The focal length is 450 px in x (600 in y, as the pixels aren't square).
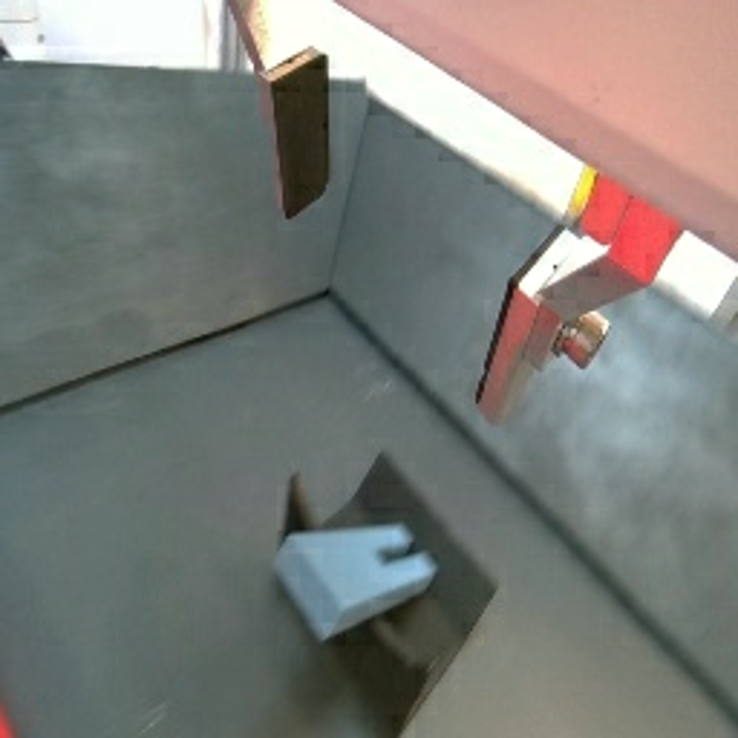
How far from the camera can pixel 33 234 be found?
1.227ft

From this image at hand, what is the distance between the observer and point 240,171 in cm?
49.8

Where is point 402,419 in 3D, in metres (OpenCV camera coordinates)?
(0.043, 0.037, 0.469)

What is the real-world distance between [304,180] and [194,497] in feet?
0.881

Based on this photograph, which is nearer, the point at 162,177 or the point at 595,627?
the point at 595,627

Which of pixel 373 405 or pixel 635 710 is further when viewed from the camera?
pixel 373 405

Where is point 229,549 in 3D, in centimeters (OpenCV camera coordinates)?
(-9.7, 9.9, 33.5)

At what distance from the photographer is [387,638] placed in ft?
0.837

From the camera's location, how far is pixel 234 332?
0.489m

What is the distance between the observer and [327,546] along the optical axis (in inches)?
9.55

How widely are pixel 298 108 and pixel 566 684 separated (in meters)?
0.350

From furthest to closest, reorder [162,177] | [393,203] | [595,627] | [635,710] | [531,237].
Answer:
[393,203], [531,237], [162,177], [595,627], [635,710]

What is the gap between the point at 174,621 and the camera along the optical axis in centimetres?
29.5

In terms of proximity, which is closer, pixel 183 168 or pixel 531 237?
pixel 183 168

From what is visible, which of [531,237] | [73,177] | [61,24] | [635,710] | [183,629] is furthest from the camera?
[61,24]

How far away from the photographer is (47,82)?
38.8 centimetres

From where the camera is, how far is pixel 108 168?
1.357 ft

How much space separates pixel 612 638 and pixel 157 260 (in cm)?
47.7

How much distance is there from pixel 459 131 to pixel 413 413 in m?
0.344

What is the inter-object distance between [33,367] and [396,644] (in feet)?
1.099

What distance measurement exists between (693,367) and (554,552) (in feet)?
0.592

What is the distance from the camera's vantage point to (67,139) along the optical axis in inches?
15.54

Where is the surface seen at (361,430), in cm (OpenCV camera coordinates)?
(0.2, 4.3, 44.4)
